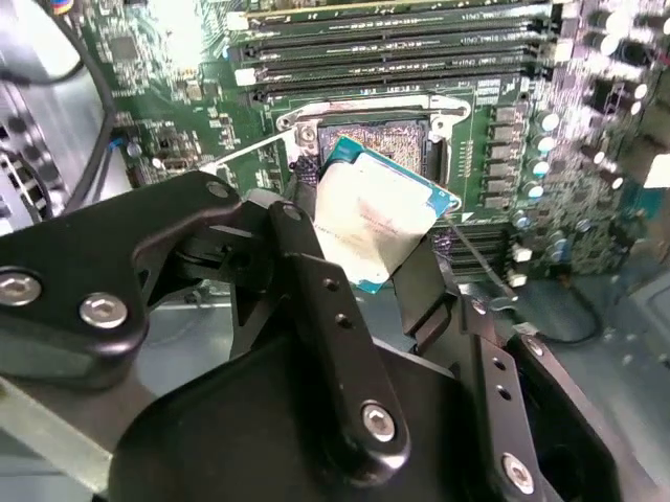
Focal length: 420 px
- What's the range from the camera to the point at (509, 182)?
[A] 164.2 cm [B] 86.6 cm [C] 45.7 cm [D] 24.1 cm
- [D]
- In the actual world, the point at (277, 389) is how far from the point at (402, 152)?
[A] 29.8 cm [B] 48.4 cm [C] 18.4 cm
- [C]
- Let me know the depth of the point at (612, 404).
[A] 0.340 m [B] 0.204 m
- [B]
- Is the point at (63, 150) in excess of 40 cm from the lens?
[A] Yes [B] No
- [B]
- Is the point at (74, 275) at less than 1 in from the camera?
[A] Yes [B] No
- [B]
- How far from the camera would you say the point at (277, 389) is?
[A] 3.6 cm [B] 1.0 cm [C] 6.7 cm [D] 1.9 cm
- [C]
